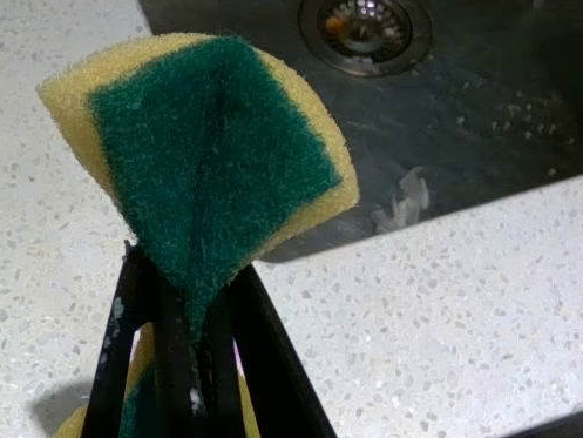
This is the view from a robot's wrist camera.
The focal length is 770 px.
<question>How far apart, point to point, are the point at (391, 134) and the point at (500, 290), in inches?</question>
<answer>13.3 in</answer>
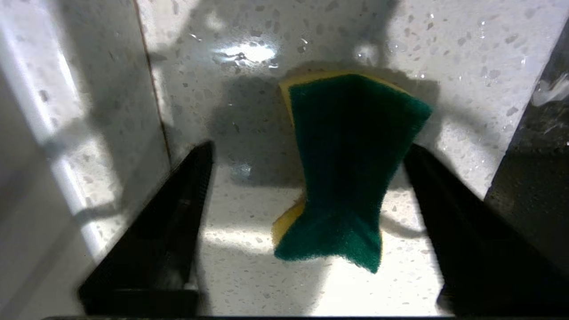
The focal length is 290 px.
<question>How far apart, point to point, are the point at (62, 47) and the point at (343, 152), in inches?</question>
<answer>3.5 in</answer>
